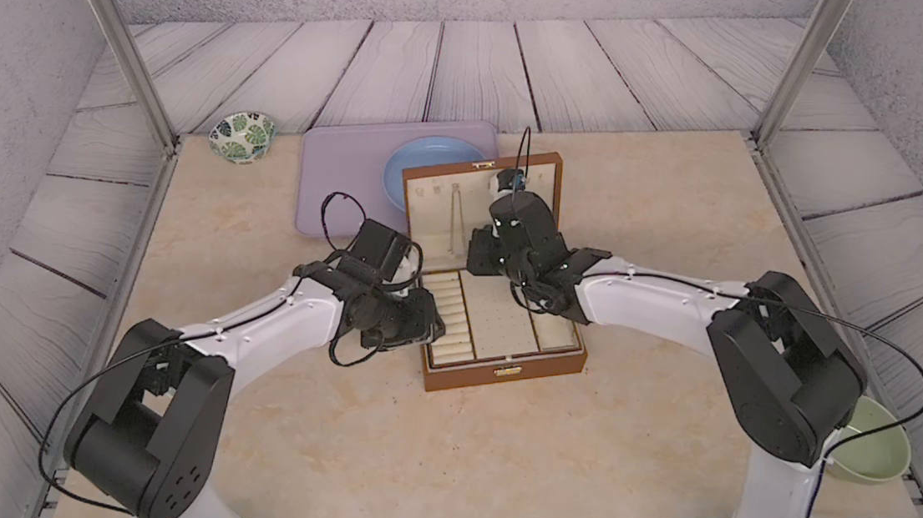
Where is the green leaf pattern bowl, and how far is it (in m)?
(245, 136), 1.219 m
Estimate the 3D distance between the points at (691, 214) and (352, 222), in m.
0.648
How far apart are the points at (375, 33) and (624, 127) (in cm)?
53.1
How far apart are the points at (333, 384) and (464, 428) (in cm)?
19.7
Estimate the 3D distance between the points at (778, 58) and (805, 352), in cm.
78.0
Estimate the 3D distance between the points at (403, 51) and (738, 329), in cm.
77.3
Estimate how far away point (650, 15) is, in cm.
106.7
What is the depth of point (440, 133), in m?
1.248
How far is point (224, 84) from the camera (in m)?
1.182
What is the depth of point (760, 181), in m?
1.171
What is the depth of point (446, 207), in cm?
92.8
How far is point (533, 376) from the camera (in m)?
0.890
